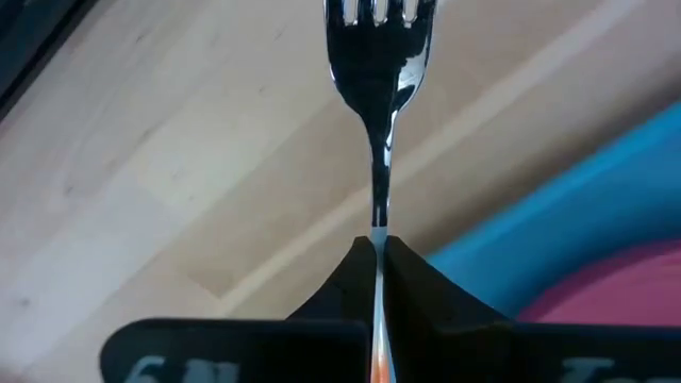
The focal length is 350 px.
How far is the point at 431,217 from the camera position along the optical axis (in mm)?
203

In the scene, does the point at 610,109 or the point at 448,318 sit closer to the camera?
the point at 448,318

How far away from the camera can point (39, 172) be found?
183 millimetres

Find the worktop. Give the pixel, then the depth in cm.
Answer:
[160, 138], 17.8 cm

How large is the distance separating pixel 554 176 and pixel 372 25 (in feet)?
0.512

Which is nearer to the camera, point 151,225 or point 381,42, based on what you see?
point 381,42

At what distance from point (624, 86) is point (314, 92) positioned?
0.160 metres

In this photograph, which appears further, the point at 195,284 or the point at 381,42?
the point at 195,284

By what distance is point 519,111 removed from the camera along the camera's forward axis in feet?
0.588

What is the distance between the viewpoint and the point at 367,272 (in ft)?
0.258

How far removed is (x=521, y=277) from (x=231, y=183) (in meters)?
0.188

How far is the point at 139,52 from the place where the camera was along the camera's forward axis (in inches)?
6.36

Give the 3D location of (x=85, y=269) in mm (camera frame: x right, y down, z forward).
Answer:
(-157, 45, 207)

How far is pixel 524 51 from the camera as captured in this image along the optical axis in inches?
6.59

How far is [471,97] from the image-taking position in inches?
6.91

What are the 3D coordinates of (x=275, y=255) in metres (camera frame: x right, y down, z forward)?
(-0.042, 0.037, 0.210)

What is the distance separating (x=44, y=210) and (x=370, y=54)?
0.207 metres

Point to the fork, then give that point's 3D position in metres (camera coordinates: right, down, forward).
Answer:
(379,64), at (0.010, -0.036, 0.093)

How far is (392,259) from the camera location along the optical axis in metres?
0.087
